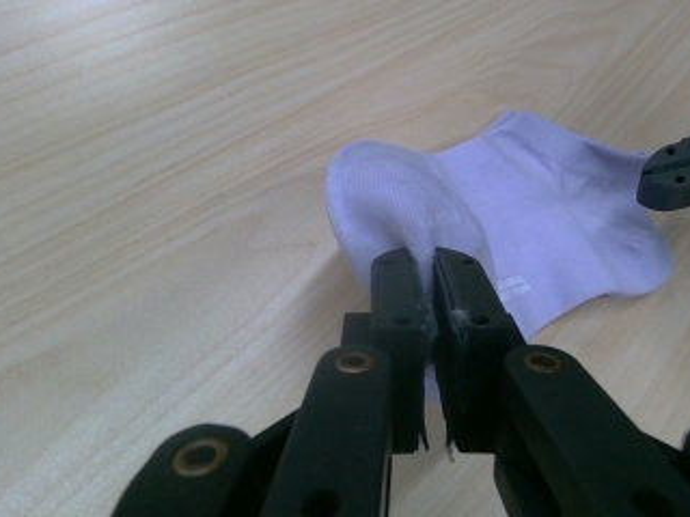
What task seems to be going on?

Folding or picking up a sock.

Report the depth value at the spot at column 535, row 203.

Maybe 199 mm.

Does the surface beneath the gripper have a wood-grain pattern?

Yes, it has a wood grain.

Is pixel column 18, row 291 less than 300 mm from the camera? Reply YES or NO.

YES

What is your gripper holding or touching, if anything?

My gripper is pinching a light purple sock.

